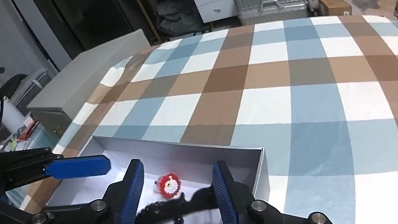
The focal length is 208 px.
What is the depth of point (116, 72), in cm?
50.4
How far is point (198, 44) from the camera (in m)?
0.443
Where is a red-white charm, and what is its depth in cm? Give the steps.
Position in the image: (170, 184)
Opposite edges: (157, 192), (180, 179)
Span in the image = √((180 − 157)² + (192 − 179)²) = 26 px
True span ≈ 2.4 cm
Distance = focal length × true span ÷ span in the image = 208 × 2.4 ÷ 26 = 19.2 cm
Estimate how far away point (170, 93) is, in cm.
33.7
